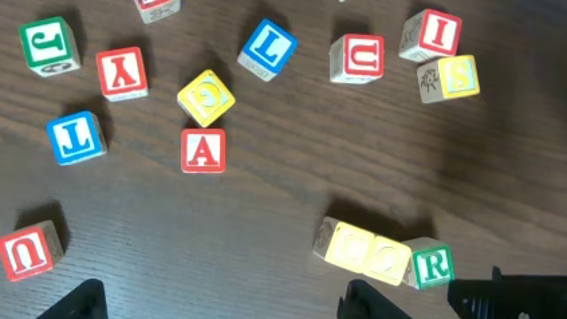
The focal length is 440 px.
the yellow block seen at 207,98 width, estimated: 1.3 inches
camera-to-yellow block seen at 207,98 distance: 12.0 inches
